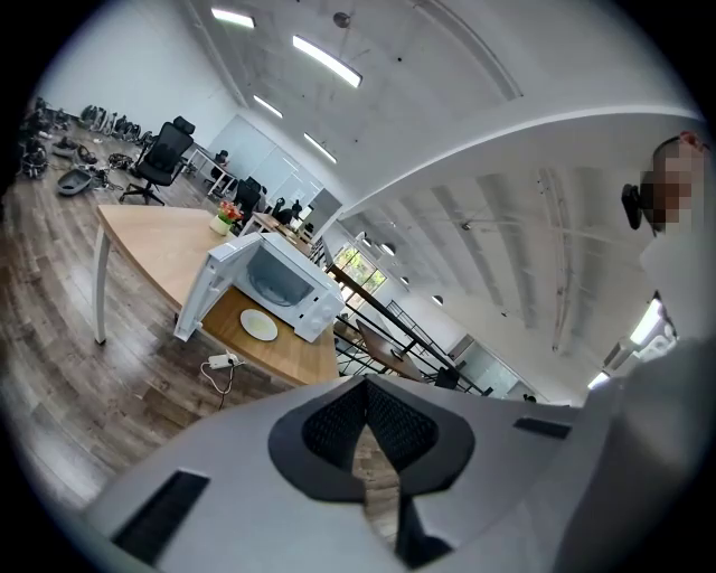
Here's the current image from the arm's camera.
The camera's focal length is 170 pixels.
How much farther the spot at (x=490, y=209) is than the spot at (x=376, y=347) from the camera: 3.1 feet.
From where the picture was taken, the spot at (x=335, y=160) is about 12.9 feet away.
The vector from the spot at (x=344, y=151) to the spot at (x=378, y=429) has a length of 19.5 feet.
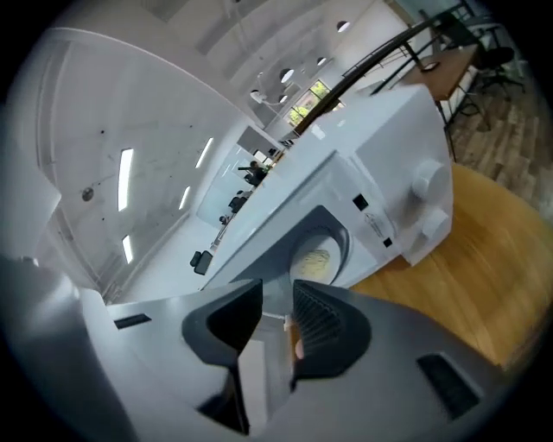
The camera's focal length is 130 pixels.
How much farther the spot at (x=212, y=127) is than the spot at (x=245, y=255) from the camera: 12.2 feet.
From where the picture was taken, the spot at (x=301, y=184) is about 0.4 feet away.
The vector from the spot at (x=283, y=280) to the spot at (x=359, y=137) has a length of 1.2 feet.
